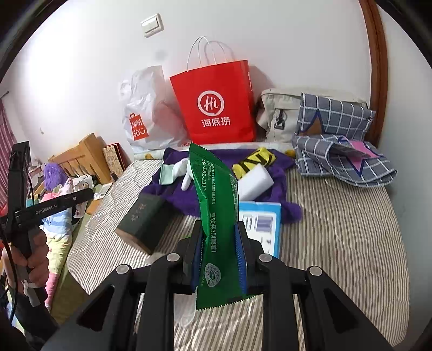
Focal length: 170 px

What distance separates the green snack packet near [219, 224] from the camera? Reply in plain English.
Close to 11 centimetres.

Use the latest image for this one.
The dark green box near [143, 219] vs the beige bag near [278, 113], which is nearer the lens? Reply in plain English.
The dark green box sits closer.

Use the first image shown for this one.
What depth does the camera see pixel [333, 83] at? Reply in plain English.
I'd say 40 centimetres.

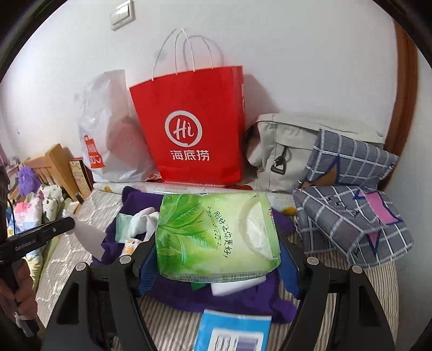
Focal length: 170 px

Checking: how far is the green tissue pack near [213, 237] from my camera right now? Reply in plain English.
Roughly 9 centimetres from the viewpoint.

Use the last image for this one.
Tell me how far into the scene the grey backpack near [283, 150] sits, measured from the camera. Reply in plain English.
Estimated at 32 centimetres.

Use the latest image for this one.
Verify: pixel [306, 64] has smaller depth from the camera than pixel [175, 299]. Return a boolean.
false

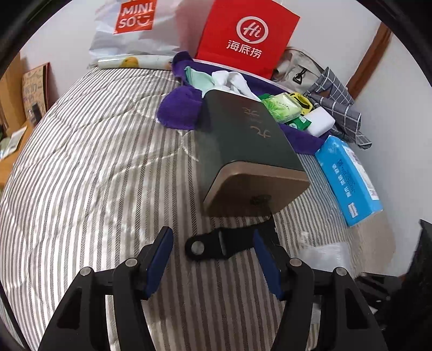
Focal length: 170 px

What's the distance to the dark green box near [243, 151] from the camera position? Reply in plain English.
Roughly 11 centimetres from the viewpoint.

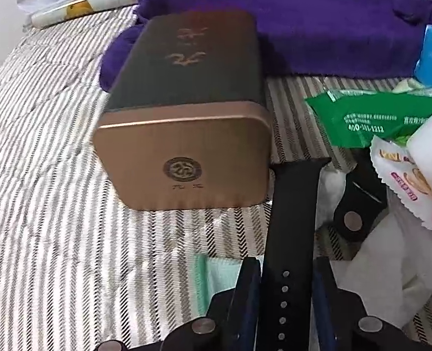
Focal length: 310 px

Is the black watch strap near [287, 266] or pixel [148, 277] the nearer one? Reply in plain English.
Should be the black watch strap near [287, 266].

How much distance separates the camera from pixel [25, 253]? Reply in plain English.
Around 16 centimetres.

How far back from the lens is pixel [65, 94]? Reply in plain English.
Approximately 26 centimetres.

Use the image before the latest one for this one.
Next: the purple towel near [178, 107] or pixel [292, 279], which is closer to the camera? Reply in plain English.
It's pixel [292, 279].

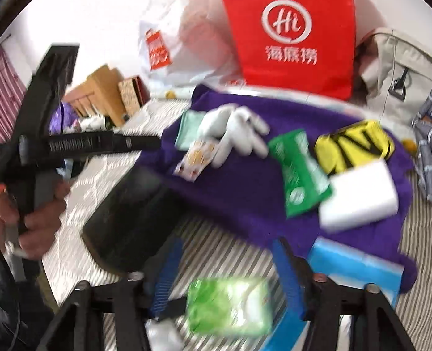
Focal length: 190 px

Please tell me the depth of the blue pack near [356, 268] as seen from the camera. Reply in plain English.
The depth is 10 centimetres.

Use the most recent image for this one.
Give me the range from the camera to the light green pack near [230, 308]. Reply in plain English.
Somewhere near 14 centimetres.

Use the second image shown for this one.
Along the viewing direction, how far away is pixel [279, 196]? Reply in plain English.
The depth is 32 centimetres.

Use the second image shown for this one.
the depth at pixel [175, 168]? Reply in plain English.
I'd say 41 centimetres.

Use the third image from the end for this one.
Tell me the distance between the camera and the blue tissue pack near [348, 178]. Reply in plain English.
20 centimetres, roughly.

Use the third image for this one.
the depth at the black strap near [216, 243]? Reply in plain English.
Around 13 centimetres.

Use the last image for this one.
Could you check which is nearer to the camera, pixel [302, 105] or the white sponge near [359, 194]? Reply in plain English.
The white sponge near [359, 194] is closer.

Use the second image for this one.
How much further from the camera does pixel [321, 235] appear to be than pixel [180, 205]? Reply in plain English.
It's 14 centimetres farther away.

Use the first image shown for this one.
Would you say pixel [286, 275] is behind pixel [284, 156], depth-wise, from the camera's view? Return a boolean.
false

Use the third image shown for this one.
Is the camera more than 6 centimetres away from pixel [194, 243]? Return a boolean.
true

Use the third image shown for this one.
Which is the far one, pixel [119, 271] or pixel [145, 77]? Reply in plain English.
Pixel [145, 77] lies farther out.

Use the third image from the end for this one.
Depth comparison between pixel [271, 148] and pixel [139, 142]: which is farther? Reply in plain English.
My answer is pixel [139, 142].

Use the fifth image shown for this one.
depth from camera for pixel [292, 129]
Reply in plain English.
Maybe 27 centimetres.

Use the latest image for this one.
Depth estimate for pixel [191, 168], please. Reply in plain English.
Depth: 26 centimetres.

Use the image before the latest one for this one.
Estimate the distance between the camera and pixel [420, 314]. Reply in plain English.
I'd say 12 centimetres.

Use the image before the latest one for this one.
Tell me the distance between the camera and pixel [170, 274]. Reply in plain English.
Around 15 centimetres.

